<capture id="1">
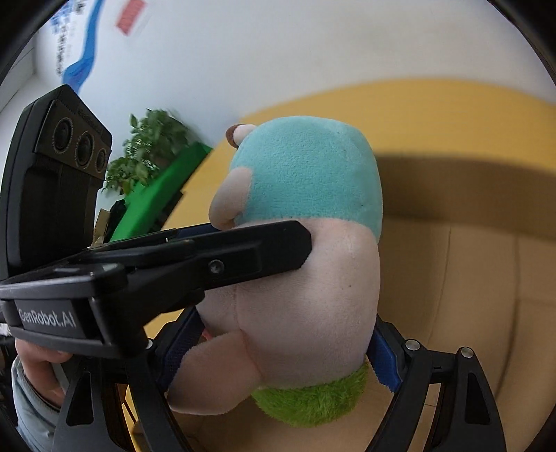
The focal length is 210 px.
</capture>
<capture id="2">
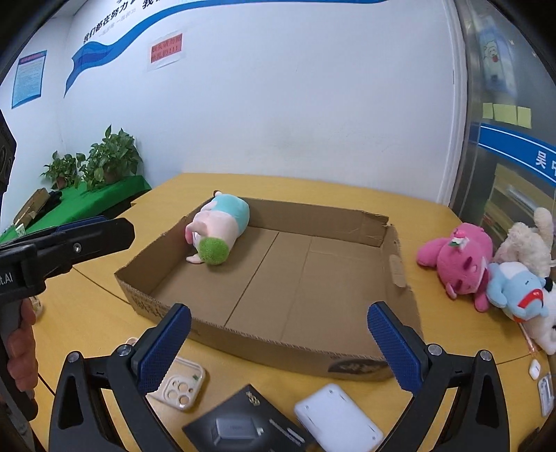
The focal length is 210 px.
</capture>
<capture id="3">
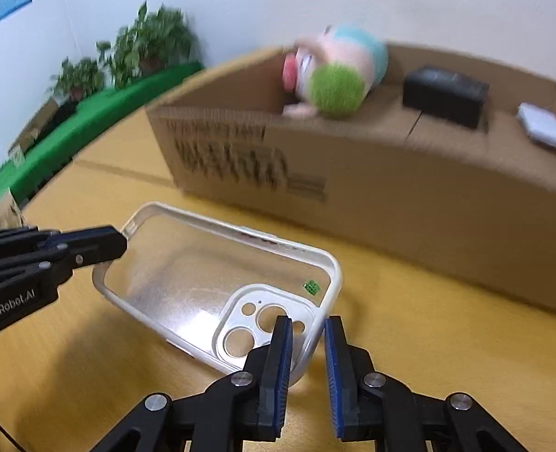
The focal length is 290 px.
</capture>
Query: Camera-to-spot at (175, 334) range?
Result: Approximately 5.1 in.
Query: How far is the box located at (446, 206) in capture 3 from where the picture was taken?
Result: Approximately 4.6 in.
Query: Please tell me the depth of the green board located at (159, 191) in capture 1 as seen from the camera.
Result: Approximately 35.0 in.
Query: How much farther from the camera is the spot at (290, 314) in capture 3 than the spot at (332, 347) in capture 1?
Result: 2.0 in.
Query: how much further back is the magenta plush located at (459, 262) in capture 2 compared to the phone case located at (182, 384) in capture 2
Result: Approximately 3.6 in.
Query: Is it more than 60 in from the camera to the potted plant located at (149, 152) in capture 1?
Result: No.
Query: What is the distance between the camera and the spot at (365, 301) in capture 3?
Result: Approximately 6.0 in.
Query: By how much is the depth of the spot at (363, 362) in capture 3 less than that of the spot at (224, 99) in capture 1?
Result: 23.5 in.
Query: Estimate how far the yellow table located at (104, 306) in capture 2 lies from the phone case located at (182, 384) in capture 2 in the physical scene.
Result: Approximately 9.7 in.
